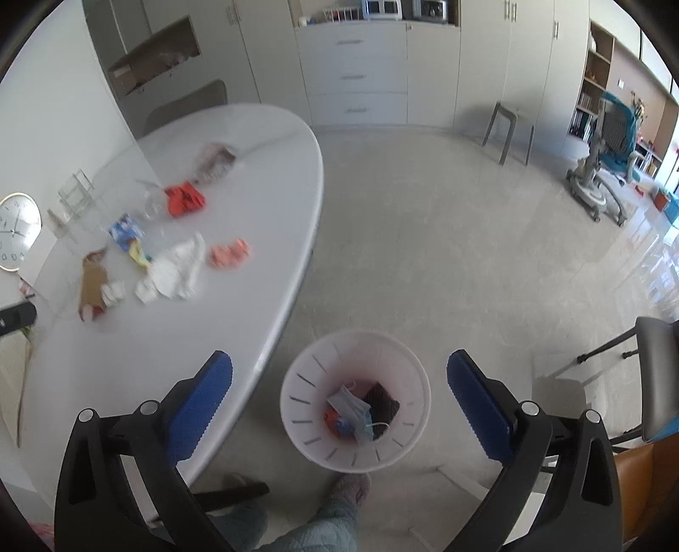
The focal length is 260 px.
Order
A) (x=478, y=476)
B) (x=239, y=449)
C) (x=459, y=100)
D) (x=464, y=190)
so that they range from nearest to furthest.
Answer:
(x=478, y=476) → (x=239, y=449) → (x=464, y=190) → (x=459, y=100)

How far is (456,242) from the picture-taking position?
1.186 m

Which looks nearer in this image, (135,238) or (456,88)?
(135,238)

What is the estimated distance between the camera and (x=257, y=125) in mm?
508

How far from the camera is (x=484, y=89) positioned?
1.374 meters

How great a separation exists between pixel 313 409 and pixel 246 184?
1.509 ft

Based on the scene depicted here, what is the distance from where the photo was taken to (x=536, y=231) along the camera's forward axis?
1.179 metres

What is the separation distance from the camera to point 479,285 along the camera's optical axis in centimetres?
105.0

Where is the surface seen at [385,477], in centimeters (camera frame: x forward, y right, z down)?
(69.4, 15.9, 66.8)

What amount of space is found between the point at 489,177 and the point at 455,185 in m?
0.312

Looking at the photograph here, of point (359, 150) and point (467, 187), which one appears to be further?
point (359, 150)

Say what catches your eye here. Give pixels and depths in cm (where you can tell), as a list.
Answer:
- stool (508, 112): 124.0 cm
- clock (15, 231)
- white bin (306, 424): 44.9 cm
- folding chair (654, 361)
- face mask (352, 409): 55.5 cm

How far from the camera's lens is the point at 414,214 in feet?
4.305

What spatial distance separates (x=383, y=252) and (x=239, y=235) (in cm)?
94.9

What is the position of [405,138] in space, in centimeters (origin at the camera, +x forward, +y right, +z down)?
(176.7, 52.0, -109.9)

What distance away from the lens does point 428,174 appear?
1494 mm

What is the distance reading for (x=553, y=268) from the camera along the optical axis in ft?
3.408

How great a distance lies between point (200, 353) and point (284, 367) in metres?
0.769
